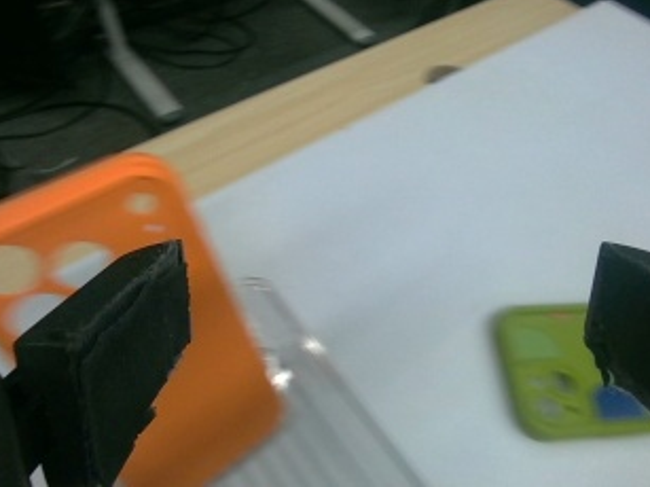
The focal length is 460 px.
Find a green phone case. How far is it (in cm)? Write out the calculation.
Location: (566, 407)
Opposite edges: (556, 305), (590, 434)
Size in pixels = √((590 - 556)² + (434 - 305)²) = 133 px
Actual size ≈ 7.3 cm
Depth = focal length × actual size / size in pixels = 460 × 7.3 / 133 = 25.2 cm
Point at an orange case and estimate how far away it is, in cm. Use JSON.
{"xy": [217, 401], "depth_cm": 20.0}
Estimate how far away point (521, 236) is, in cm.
32.3
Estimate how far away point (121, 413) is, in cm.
6.7
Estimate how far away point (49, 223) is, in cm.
13.7
